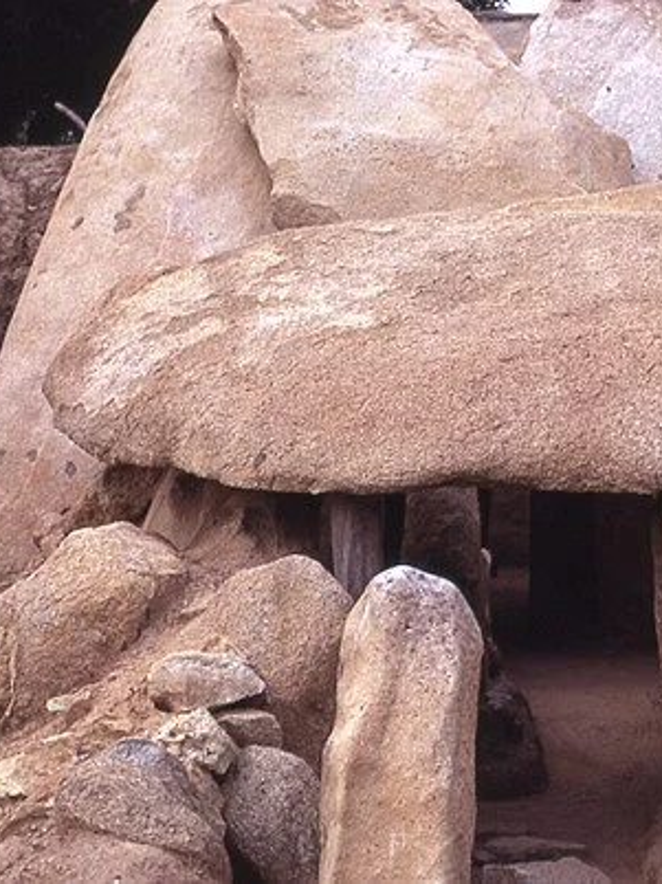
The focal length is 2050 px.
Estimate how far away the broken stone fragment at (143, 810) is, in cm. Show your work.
Endpoints: (55, 795), (231, 870)
True size ≈ 40.1 cm
Size in pixels = √((231 − 55)² + (870 − 795)²) = 191 px
Depth = focal length × true size ÷ size in pixels = 2050 × 40.1 ÷ 191 = 430.4 cm
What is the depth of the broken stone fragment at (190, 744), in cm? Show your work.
Endpoints: (167, 719), (235, 764)
True size ≈ 18.3 cm
Size in pixels = √((235 − 167)² + (764 − 719)²) = 82 px
Depth = focal length × true size ÷ size in pixels = 2050 × 18.3 ÷ 82 = 457.5 cm
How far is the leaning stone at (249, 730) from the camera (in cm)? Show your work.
Endpoints: (217, 723), (280, 723)
True size ≈ 14.9 cm
Size in pixels = 280 − 217 = 63 px
Depth = focal length × true size ÷ size in pixels = 2050 × 14.9 ÷ 63 = 484.8 cm
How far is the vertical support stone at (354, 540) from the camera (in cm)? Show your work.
Endpoints: (352, 495), (354, 599)
True size ≈ 30.5 cm
Size in pixels = √((354 − 352)² + (599 − 495)²) = 104 px
Depth = focal length × true size ÷ size in pixels = 2050 × 30.5 ÷ 104 = 601.2 cm
